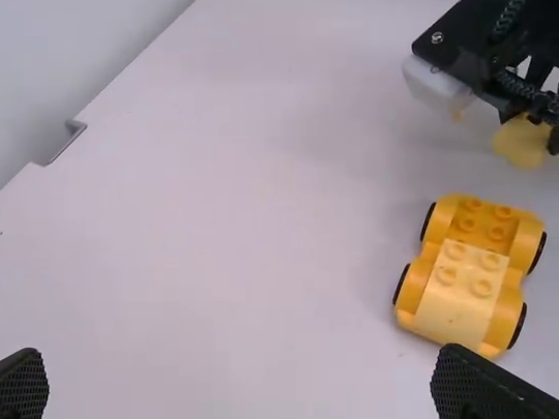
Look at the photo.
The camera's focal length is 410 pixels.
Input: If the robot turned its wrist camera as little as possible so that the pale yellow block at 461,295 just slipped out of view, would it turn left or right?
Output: left
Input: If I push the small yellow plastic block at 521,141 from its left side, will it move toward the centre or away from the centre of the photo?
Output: away from the centre
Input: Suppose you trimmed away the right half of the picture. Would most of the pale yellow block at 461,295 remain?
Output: no
